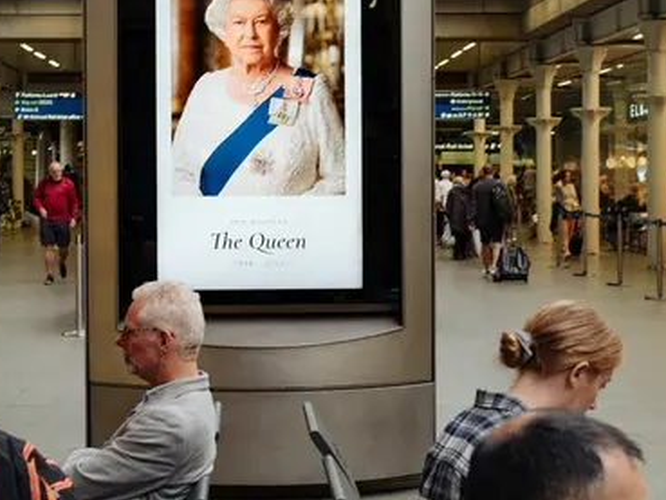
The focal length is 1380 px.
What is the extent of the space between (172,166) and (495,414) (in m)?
4.03

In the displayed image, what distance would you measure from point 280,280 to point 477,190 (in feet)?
56.4

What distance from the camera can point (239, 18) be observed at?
698 cm

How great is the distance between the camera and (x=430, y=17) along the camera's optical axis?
6.94 m

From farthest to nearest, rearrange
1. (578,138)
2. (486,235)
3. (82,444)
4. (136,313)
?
(578,138) > (486,235) > (82,444) > (136,313)

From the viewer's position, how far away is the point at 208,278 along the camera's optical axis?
7087 millimetres

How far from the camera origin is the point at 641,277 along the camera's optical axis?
79.2 ft

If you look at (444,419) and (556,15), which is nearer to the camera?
(444,419)

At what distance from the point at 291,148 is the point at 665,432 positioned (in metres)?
3.46

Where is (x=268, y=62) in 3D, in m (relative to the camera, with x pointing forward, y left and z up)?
(6.98, 0.33, 0.95)

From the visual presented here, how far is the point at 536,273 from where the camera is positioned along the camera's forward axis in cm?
2539

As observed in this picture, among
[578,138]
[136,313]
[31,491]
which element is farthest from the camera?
[578,138]

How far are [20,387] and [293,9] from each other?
474 cm

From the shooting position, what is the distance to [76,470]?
3958 millimetres

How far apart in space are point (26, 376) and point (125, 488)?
7435 mm

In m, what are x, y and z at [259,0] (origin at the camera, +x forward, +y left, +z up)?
(6.99, 0.38, 1.26)

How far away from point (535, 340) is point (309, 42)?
378cm

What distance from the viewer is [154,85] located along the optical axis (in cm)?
695

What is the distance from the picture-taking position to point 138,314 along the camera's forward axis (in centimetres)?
437

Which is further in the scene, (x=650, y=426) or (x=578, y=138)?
(x=578, y=138)

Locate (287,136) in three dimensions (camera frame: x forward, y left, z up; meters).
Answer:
(7.00, 0.23, 0.58)

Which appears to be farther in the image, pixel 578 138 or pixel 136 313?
pixel 578 138

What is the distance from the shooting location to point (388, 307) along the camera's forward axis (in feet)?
23.6
